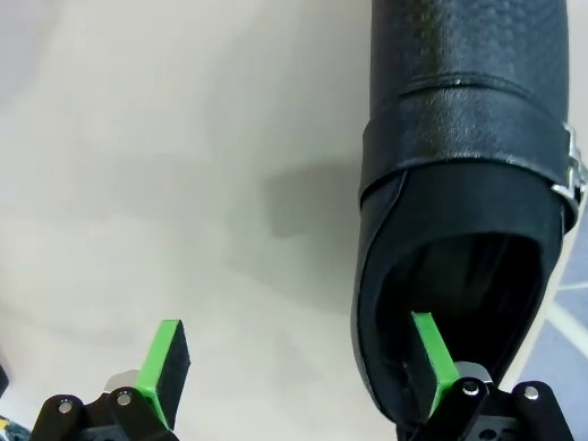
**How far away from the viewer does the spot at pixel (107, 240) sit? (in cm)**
24.3 cm.

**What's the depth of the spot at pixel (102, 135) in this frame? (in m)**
0.210 m.

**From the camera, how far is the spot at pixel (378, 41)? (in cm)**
13.1 cm.

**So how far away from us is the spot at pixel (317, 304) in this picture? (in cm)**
23.8 cm.

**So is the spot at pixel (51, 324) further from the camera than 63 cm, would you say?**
Nope.

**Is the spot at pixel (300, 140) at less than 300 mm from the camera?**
Yep.

